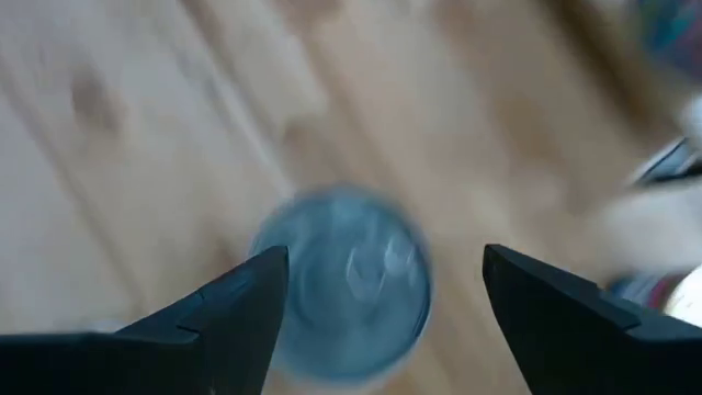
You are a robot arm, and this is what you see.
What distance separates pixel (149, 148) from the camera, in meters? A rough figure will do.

0.18 meters, roughly.

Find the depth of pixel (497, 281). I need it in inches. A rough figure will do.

Pixel (497, 281) sits about 4 inches away.

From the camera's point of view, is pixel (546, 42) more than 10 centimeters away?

Yes.

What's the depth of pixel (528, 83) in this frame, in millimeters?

It's 235 millimeters away.

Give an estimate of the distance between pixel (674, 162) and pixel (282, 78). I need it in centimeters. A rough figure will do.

Roughly 27 centimeters in a straight line.

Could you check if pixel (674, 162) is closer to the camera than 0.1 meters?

No.

